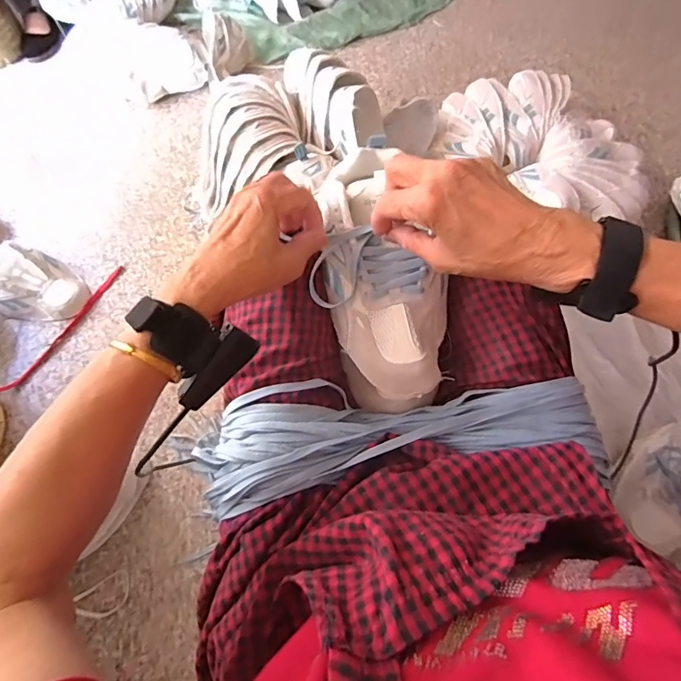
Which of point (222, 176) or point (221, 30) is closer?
point (222, 176)

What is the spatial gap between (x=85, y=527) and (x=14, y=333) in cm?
81.6

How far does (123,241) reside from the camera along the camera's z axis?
99.6 cm

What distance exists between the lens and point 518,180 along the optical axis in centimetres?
86.1

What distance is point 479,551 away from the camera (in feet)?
0.905

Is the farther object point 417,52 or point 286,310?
point 417,52

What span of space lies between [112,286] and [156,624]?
2.039ft

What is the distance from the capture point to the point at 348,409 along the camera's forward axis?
1.420 feet

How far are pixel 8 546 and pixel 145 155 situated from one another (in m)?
1.047

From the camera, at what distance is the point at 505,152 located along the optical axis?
0.922 metres

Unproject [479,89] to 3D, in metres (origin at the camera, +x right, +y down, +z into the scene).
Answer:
(0.307, -0.553, 0.979)

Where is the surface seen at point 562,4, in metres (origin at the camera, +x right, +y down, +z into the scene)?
(0.636, -0.961, 1.262)

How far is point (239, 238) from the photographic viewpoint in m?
0.328

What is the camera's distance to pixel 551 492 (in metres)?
0.335

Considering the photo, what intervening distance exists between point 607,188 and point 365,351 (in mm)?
680

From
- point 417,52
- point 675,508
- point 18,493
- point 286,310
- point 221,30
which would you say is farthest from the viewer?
point 417,52

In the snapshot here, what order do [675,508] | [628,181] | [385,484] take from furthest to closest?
[628,181] > [675,508] > [385,484]

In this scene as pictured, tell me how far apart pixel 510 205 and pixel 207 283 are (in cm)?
21.2

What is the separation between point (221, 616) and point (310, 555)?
12.1 cm

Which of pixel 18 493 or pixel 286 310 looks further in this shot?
pixel 286 310

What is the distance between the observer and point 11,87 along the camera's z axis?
114.4cm

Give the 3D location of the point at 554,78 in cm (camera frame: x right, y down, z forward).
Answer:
(47.5, -58.3, 98.7)

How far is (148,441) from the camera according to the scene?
814 mm
